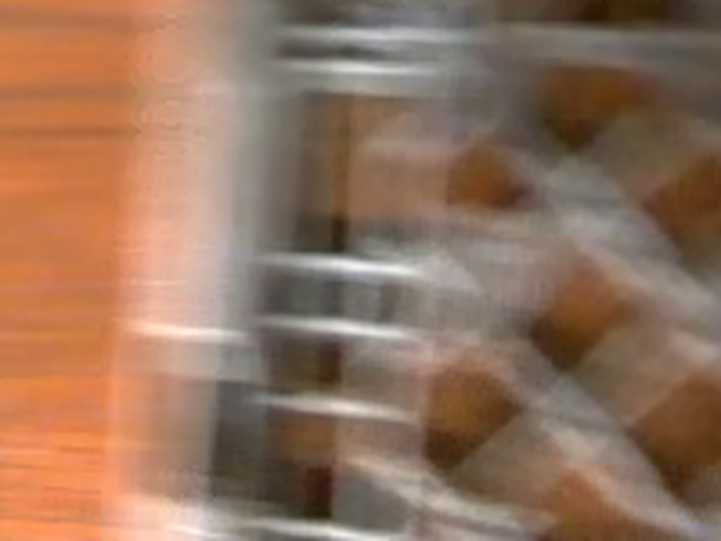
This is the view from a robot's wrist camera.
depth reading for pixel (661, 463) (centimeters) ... 29.9
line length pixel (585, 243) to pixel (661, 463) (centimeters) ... 5.6
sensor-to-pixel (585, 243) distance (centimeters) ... 30.1
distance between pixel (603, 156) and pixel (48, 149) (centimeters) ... 14.5
